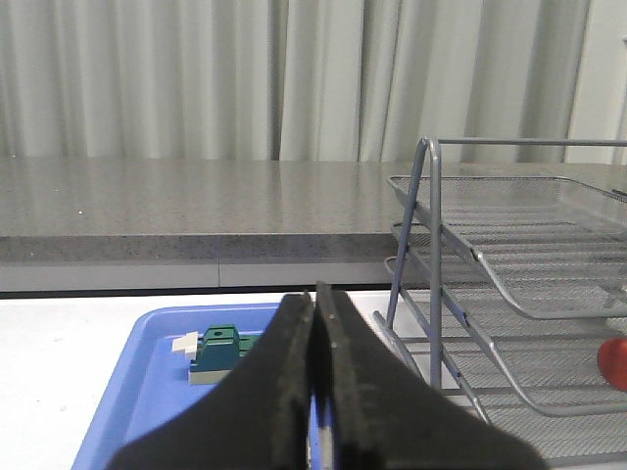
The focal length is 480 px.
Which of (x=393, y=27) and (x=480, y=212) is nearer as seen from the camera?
(x=480, y=212)

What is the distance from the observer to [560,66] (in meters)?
1.317

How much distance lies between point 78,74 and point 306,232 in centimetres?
84.6

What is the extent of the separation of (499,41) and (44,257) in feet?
3.947

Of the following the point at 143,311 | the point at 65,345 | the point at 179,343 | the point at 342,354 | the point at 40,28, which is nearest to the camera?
the point at 342,354

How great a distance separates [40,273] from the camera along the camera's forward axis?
68.6 cm

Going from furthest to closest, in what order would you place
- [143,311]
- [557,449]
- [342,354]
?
1. [143,311]
2. [557,449]
3. [342,354]

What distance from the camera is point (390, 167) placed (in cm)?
124.6

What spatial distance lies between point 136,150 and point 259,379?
1317mm

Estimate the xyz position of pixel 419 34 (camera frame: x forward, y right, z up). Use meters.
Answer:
(1.262, 0.275, 0.467)

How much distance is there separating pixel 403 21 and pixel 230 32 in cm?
44.1

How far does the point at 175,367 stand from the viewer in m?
0.537

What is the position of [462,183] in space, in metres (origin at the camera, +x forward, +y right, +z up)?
(0.668, 0.206, 0.041)

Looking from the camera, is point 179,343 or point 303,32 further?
point 303,32

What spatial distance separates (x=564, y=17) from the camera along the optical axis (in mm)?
1279

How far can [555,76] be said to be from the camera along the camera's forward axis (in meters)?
1.327

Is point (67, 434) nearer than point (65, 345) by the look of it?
Yes

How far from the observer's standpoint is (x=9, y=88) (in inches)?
47.12

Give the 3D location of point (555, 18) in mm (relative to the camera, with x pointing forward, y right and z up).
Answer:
(1282, 639, 517)

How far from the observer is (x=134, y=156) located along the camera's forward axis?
1.296 m

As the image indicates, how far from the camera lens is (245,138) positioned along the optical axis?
1.301 metres

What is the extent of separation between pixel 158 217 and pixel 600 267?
23.93 inches

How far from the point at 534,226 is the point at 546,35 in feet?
3.084
